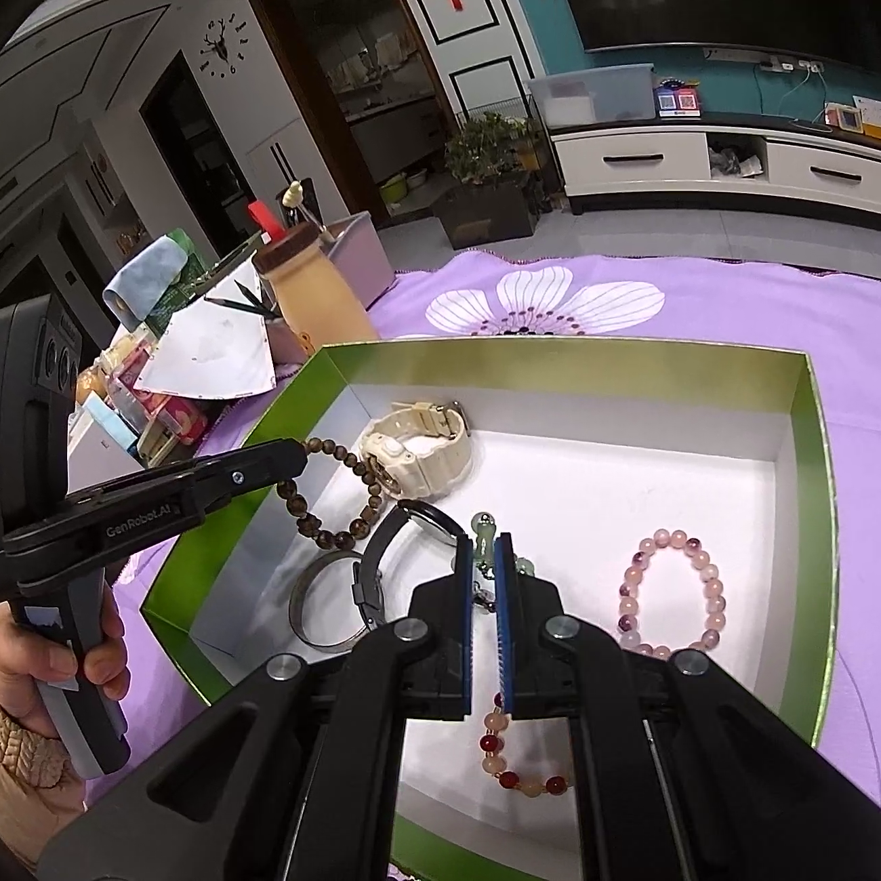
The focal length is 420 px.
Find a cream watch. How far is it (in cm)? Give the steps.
Pixel: (407, 475)
Edge pixels: (359, 451), (471, 449)
Apparent size = sqrt((471 - 359)^2 + (451 - 449)^2) = 112 px
True size: about 6.2 cm
Distance from the camera = focal length * true size / apparent size = 420 * 6.2 / 112 = 23.2 cm
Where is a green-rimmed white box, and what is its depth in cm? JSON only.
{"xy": [602, 442], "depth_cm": 22.3}
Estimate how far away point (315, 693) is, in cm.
6.6
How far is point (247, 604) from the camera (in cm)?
21.7
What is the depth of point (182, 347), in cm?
37.0
